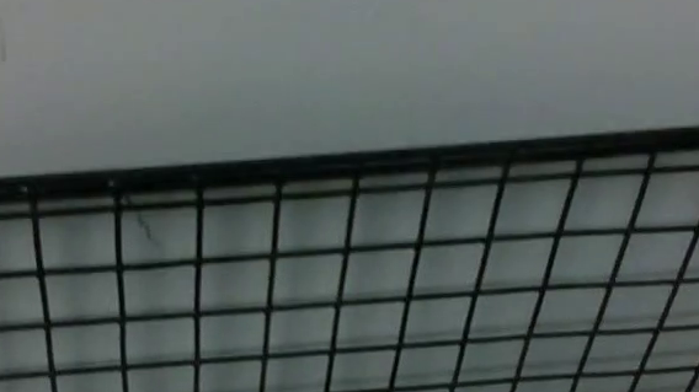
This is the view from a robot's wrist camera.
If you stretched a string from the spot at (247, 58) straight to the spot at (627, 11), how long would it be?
3.9 inches
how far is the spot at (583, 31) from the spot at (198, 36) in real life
3.9 inches
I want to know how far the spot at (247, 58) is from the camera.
11.2 inches
